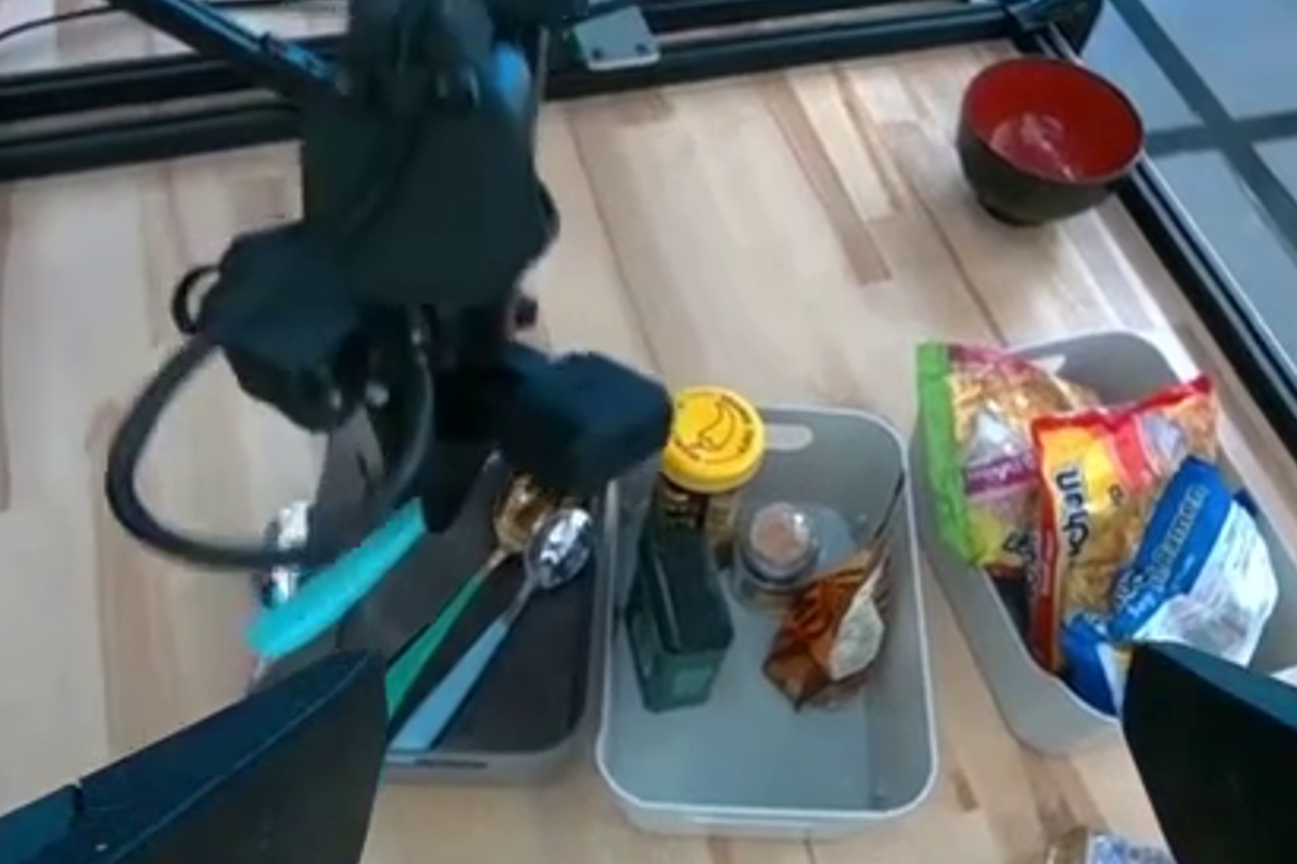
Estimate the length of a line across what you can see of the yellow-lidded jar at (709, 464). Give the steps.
Actual size ≈ 6.2 cm
Edges: (695, 526), (727, 391)
Size in pixels = √((727 - 695)² + (526 - 391)²) = 139 px
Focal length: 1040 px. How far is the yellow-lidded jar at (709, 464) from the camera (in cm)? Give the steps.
Distance = focal length · actual size / size in pixels = 1040 · 6.2 / 139 = 46.4 cm
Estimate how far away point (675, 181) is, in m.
0.674
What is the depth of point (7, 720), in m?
0.474
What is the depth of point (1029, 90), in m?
0.663
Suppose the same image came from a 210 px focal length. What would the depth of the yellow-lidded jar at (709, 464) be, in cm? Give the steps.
Distance = focal length · actual size / size in pixels = 210 · 6.2 / 139 = 9.4 cm
